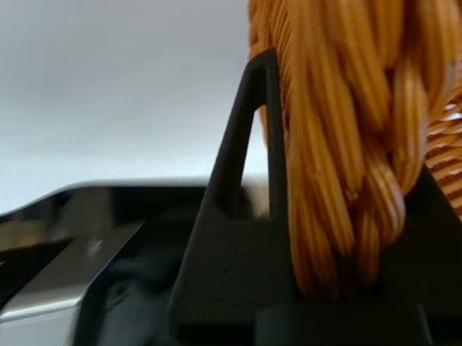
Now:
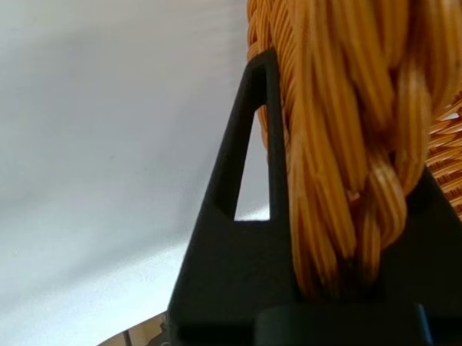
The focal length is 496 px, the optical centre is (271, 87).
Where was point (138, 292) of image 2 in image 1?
[148, 120]
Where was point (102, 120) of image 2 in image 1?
out of view
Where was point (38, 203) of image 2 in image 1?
[133, 11]
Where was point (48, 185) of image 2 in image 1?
[145, 1]
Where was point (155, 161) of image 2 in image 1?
[205, 21]
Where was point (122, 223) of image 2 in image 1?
[167, 56]
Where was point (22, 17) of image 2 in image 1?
out of view
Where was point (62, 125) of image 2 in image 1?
out of view
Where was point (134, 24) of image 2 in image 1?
out of view
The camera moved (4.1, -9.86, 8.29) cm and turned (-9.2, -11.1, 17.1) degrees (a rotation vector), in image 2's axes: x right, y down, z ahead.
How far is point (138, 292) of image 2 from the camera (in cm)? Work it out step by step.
Match in image 1: (148, 120)
Lens distortion: small
Without the rotation = (148, 120) rotated by (9.2, 11.1, -17.1) degrees = (248, 61)
Shift in y = 61 − 292 = -231 px
Pixels from centre = 61 − 87 = -26 px
Depth = (focal length × move down − pixels from centre × move ahead) / shift = (496 × (-9.86) − (-26) × 8.29) / (-231) = (-4890.56 − (-215.54)) / (-231) = -4675.02 / (-231) = 20.2 cm
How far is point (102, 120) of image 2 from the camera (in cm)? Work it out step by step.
Match in image 1: out of view, so can't triangulate
Depth by eye ≈ 15.8 cm
